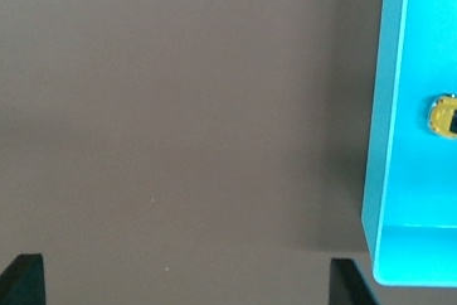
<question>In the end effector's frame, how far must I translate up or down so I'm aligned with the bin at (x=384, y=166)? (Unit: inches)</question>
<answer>down 1.7</answer>
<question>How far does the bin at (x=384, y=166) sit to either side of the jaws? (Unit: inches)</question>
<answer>right 6.4</answer>
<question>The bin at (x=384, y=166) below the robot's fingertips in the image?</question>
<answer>no</answer>
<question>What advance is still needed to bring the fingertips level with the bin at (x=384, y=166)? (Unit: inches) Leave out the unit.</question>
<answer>11.2</answer>
